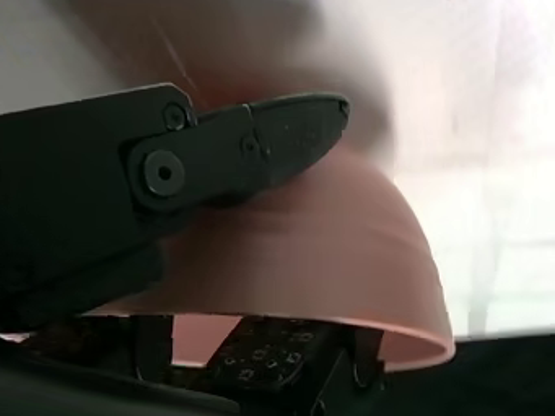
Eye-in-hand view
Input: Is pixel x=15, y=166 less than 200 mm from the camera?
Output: yes
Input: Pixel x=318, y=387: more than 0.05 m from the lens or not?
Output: yes
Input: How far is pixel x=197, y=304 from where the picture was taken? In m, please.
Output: The camera is 0.113 m from pixel x=197, y=304.
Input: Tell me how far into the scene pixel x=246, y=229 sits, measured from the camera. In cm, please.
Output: Looks like 12.0 cm.
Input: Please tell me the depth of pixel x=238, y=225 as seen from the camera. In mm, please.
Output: I'd say 121 mm.
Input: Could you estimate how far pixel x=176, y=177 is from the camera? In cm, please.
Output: Depth: 9.4 cm.
